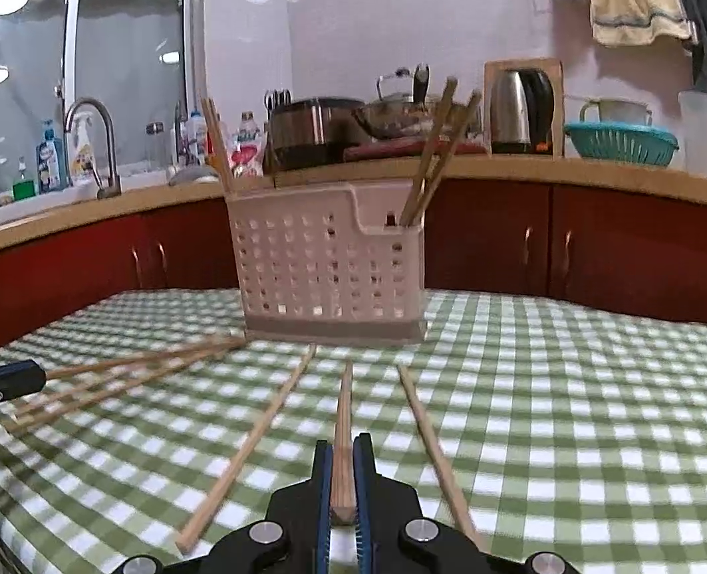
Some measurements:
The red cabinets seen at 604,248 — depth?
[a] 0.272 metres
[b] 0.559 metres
[b]
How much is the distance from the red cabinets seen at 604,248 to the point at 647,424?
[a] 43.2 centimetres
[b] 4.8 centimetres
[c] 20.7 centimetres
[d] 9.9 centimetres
[a]
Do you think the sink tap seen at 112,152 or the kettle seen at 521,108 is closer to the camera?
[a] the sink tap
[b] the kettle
[b]
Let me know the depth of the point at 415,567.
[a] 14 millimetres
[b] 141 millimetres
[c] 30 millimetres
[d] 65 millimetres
[d]
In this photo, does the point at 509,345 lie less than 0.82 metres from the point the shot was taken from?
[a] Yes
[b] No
[a]
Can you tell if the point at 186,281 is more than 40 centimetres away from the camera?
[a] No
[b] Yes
[b]
